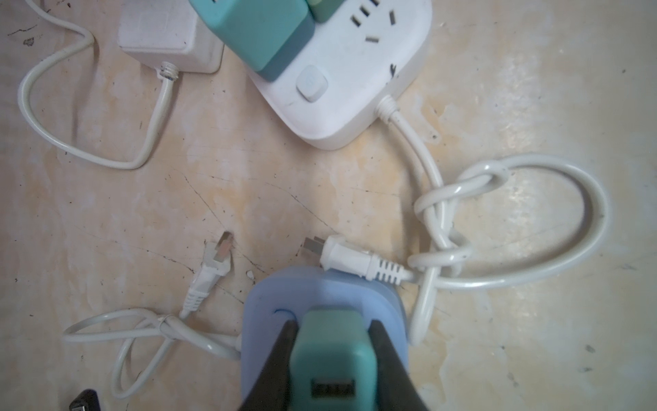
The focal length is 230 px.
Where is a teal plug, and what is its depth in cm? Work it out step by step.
Location: (334, 357)
Opposite edges: (290, 360), (376, 360)
Span in the image = 376 - 290 = 86 px
True span ≈ 2.6 cm
Distance from the camera = focal length * true span / span in the image = 230 * 2.6 / 86 = 7.0 cm
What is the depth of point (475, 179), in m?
0.112
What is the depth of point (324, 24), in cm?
12.7
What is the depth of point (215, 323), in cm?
18.5
